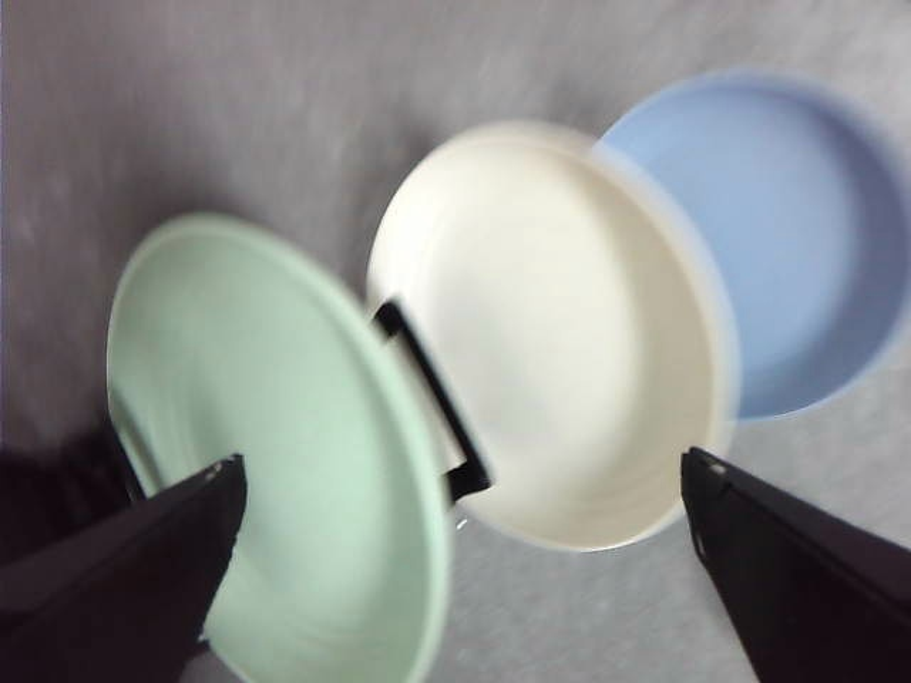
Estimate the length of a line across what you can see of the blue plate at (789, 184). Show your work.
Real size ≈ 18.0 cm
Opposite edges: (707, 77), (863, 371)
Size in the image = √((863 − 707)² + (371 − 77)²) = 333 px
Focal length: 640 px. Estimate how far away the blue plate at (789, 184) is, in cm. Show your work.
Depth = focal length × real size ÷ size in the image = 640 × 18.0 ÷ 333 = 34.6 cm
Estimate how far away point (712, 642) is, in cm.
41.0
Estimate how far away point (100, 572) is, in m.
0.087
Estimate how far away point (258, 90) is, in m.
0.437
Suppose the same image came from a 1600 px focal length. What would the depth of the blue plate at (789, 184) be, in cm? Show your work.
Depth = focal length × real size ÷ size in the image = 1600 × 18.0 ÷ 333 = 86.5 cm
